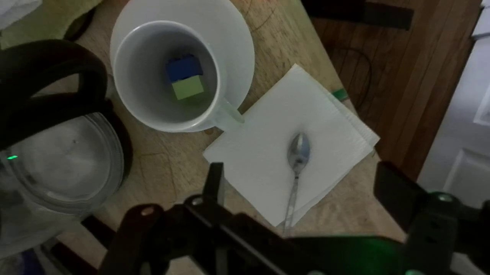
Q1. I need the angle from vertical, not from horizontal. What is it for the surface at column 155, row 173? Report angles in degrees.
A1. 90

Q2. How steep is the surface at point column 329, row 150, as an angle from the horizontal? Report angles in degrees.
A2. 2

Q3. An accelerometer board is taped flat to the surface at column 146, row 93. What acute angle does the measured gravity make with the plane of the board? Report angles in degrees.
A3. 7

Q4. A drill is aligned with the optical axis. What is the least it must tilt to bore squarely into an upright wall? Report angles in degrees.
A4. 77

